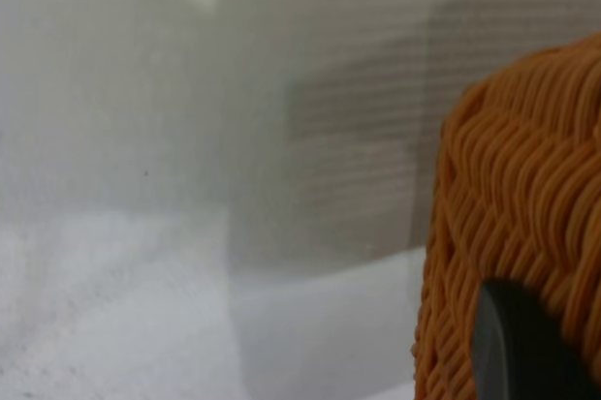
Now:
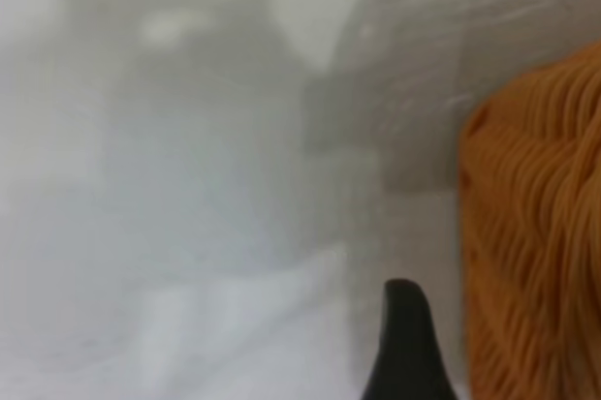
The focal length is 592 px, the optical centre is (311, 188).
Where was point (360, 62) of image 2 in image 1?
[310, 35]
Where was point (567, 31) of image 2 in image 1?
[470, 49]
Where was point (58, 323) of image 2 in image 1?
[9, 207]
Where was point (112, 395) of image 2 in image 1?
[43, 284]
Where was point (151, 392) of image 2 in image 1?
[78, 289]
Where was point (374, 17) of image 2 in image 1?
[327, 1]
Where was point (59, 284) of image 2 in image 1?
[18, 170]
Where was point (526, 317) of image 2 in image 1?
on the gripper
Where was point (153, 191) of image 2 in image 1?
[119, 104]
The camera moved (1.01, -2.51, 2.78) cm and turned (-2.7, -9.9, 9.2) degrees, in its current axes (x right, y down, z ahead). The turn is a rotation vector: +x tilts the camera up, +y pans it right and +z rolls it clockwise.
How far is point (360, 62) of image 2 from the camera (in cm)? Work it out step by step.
Match in image 1: (310, 35)
Lens distortion: small
Without the rotation = (310, 35) rotated by (2.7, 9.9, -9.2) degrees = (386, -3)
Parallax in y = -3 - 62 = -65 px
Pixels from centre = -3 - 188 = -191 px
Depth = (focal length · move down - pixels from centre · move ahead) / parallax = (592 · (-2.51) - (-191) · 2.78) / (-65) = (-1485.92 - (-530.98)) / (-65) = -954.94 / (-65) = 14.7 cm
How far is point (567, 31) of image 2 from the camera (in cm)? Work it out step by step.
Match in image 1: (470, 49)
Lens distortion: small
Without the rotation = (470, 49) rotated by (2.7, 9.9, -9.2) degrees = (560, -25)
Parallax in y = -25 - 31 = -56 px
Pixels from centre = -25 - 188 = -213 px
Depth = (focal length · move down - pixels from centre · move ahead) / parallax = (592 · (-2.51) - (-213) · 2.78) / (-56) = (-1485.92 - (-592.14)) / (-56) = -893.78 / (-56) = 16.0 cm
